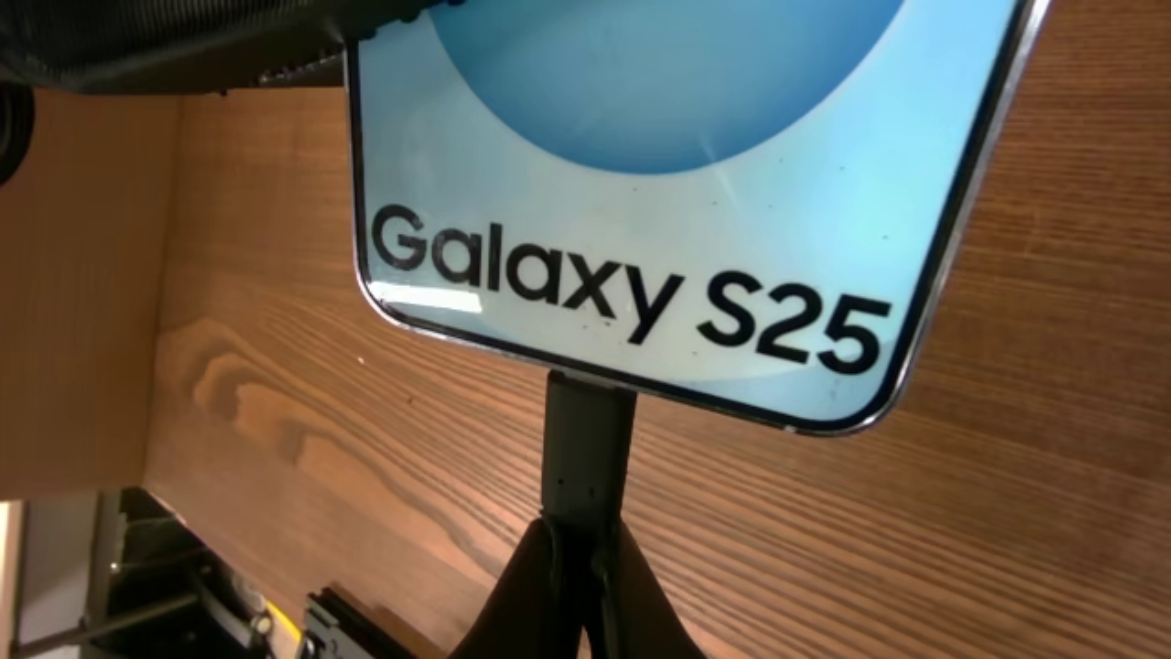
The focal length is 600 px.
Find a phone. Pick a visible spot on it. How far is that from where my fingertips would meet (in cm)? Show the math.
Where the fingertips would meet: at (578, 545), depth ≈ 9.5 cm
Phone: at (668, 174), depth ≈ 6.2 cm
Ahead = object depth - fingertip depth = 6.2 - 9.5 = -3.3 cm
Right of the fingertips ≈ 0.9 cm
Down from the fingertips ≈ -5.1 cm
Straight-line distance = √(ahead² + right² + down²) = √((-3.3)² + 0.9² + (-5.1)²) = 6.1 cm
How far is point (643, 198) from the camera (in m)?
0.06
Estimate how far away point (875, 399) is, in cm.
5.9
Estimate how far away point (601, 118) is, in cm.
6.3
